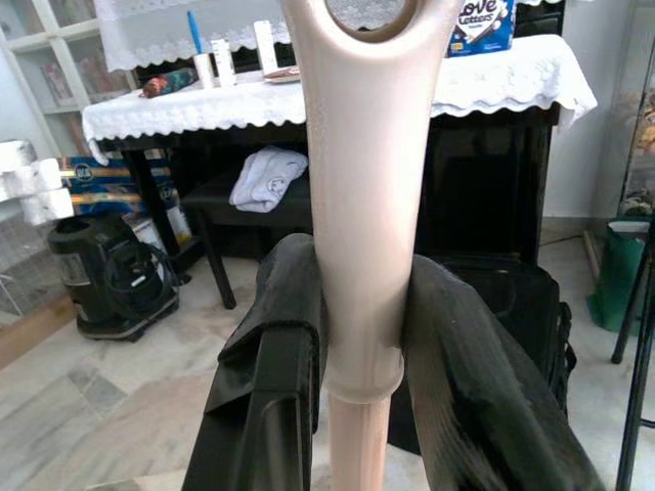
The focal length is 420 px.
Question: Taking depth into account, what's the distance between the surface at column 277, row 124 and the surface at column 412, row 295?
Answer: 1076 mm.

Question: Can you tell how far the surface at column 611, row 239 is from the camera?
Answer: 1097 mm.

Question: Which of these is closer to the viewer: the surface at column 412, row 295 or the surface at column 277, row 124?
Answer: The surface at column 412, row 295.

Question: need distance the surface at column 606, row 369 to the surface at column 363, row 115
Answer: 1224 mm.

